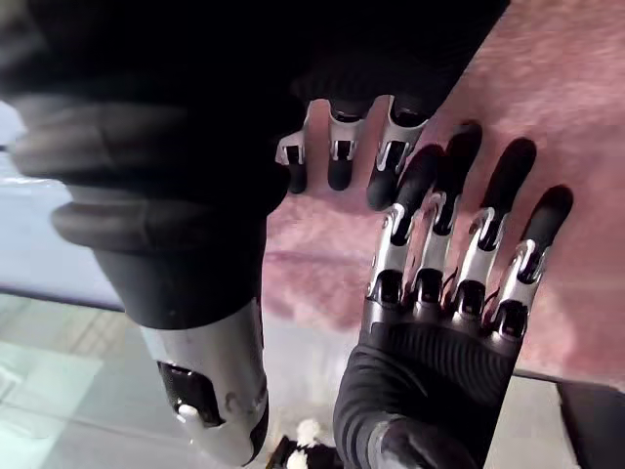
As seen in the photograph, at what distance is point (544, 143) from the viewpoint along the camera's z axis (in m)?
0.145

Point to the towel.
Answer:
(547, 98)

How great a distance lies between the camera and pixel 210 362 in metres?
0.080

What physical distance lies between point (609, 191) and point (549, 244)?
0.056m

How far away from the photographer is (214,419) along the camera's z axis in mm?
94

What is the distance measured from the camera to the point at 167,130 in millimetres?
51

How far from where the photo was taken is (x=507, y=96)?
0.443ft

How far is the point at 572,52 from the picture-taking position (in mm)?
116

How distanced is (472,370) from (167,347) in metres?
0.139

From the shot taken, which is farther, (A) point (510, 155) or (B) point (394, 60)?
(A) point (510, 155)

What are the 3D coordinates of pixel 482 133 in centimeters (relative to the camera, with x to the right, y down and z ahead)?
(8.8, -5.5, 14.6)

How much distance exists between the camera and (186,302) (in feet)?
0.230

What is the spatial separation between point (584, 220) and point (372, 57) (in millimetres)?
177

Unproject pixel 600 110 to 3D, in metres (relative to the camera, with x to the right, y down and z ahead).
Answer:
(0.132, -0.060, 0.129)

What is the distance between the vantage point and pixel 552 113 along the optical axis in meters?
0.137

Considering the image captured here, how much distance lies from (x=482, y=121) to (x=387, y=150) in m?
0.052

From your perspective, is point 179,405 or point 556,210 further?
point 556,210

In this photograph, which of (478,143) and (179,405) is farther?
(478,143)
